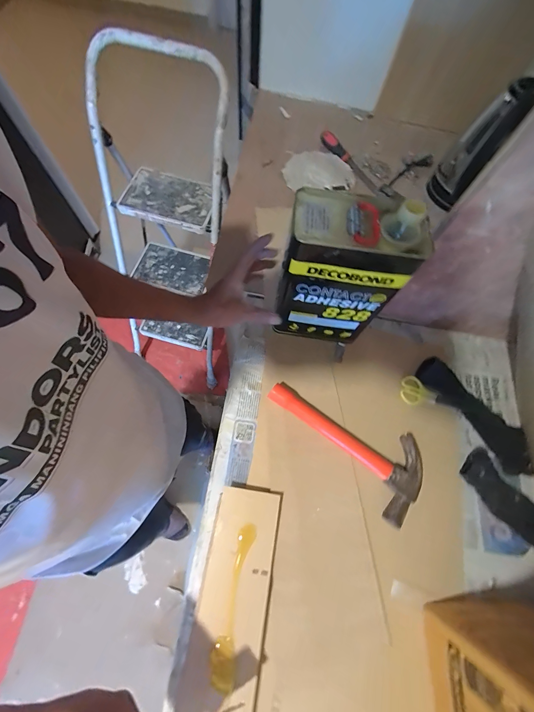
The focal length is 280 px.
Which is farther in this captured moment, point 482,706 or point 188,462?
point 188,462

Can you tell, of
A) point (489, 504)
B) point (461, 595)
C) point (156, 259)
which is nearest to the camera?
point (461, 595)

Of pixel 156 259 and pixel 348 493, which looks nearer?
pixel 348 493

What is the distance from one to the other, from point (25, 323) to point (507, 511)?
644 millimetres

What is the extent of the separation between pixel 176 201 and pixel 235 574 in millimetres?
960

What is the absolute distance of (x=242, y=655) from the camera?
34.5 centimetres

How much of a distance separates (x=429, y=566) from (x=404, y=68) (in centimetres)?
83.7

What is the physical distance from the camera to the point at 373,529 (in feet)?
1.375

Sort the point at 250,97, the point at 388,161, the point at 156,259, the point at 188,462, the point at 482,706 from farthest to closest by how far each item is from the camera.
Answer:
1. the point at 188,462
2. the point at 156,259
3. the point at 250,97
4. the point at 388,161
5. the point at 482,706

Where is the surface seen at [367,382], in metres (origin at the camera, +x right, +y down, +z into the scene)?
(0.182, 0.048, 0.509)

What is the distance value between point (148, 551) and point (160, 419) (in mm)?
1060

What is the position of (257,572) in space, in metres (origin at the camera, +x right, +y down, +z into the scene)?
(-0.013, 0.289, 0.375)

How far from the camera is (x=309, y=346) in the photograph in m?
0.524

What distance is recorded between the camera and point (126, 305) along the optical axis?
0.413 metres

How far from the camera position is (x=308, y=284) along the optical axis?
383 mm

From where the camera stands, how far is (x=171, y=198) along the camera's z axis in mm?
885

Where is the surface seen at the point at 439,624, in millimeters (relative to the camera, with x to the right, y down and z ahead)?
(216, 336, 351)

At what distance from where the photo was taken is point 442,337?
1.804 feet

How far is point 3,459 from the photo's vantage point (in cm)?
19.2

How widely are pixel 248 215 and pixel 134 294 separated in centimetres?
36.3

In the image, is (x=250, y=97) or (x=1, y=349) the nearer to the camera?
(x=1, y=349)

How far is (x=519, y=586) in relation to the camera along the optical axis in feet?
1.312

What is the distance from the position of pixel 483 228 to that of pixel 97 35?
3.027 feet
